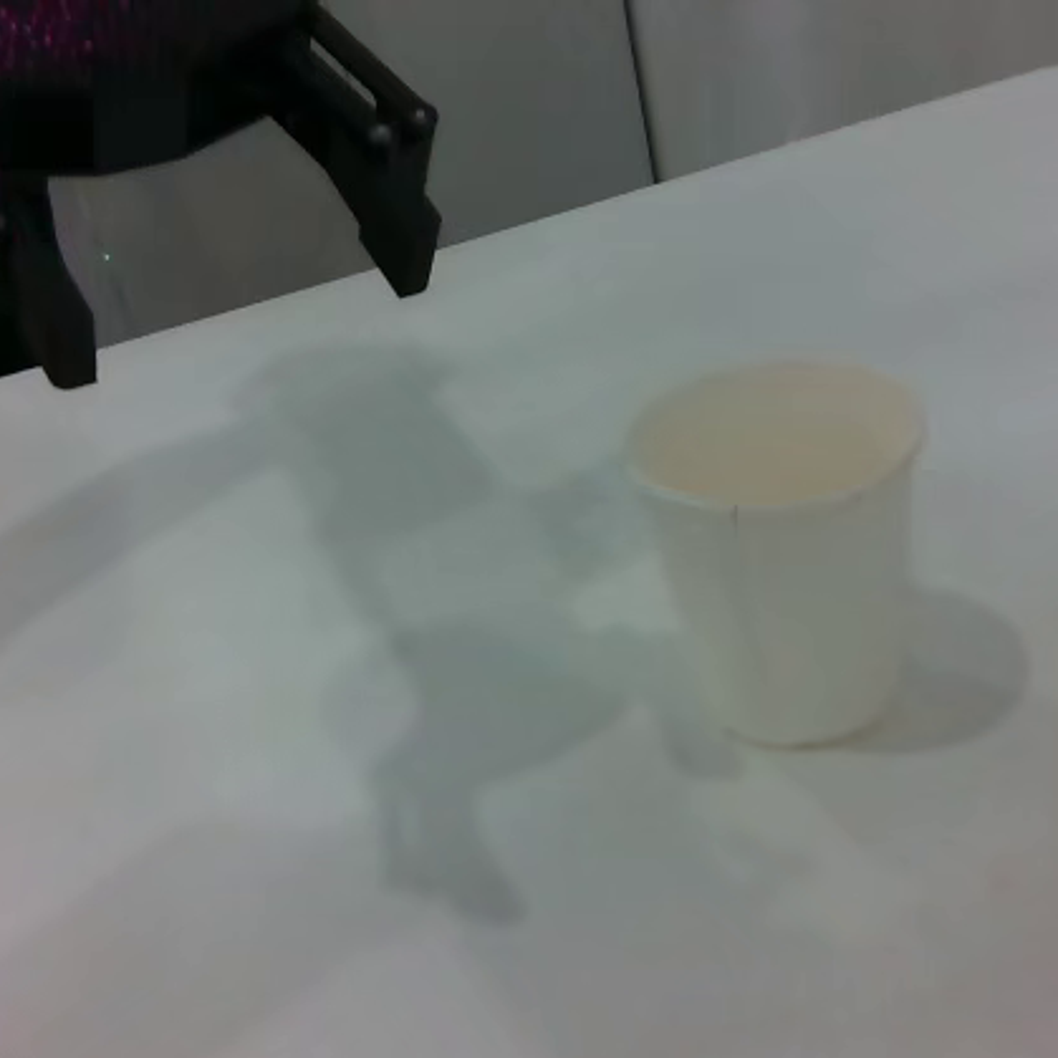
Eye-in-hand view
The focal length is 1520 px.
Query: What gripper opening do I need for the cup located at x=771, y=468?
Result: 59 millimetres
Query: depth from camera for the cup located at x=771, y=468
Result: 396 millimetres
